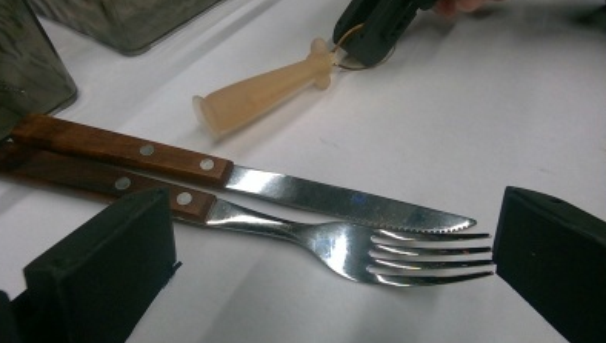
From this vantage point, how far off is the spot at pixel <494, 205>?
150 mm
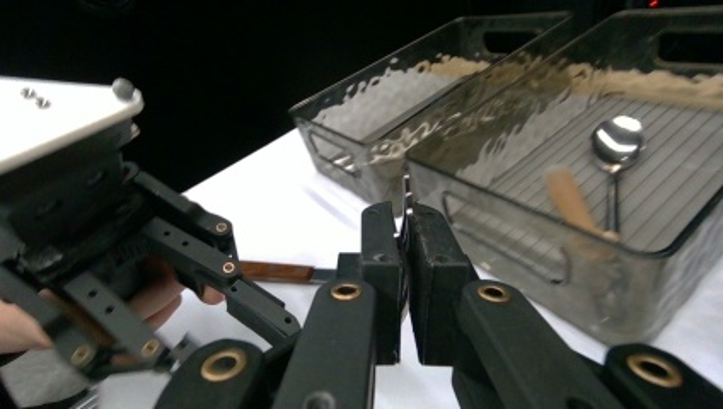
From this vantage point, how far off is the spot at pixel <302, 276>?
288 mm
